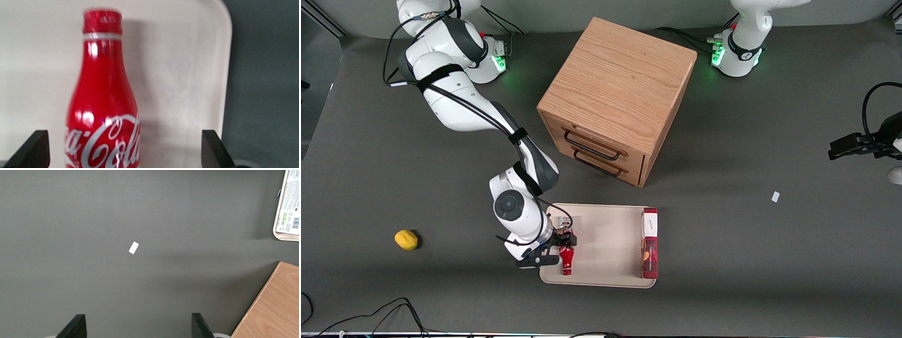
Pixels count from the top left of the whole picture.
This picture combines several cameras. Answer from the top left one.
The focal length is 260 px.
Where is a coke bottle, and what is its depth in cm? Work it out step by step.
Location: (103, 120)
Edges: (69, 107), (137, 107)
Span in pixels = 137 − 69 = 68 px
Physical span ≈ 4.6 cm
Distance from the camera = focal length × physical span / span in pixels = 260 × 4.6 / 68 = 17.6 cm
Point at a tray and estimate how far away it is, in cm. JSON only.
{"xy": [183, 52], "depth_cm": 21.0}
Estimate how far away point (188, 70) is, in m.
0.209
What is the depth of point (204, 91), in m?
0.206
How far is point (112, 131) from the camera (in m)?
0.163
